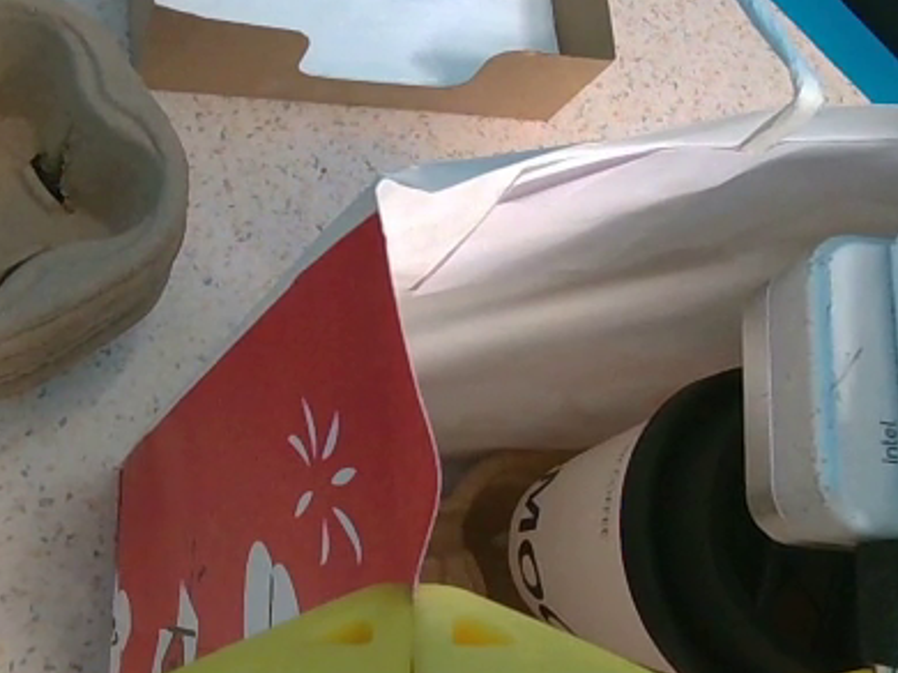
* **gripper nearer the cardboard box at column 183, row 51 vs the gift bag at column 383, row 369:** gift bag
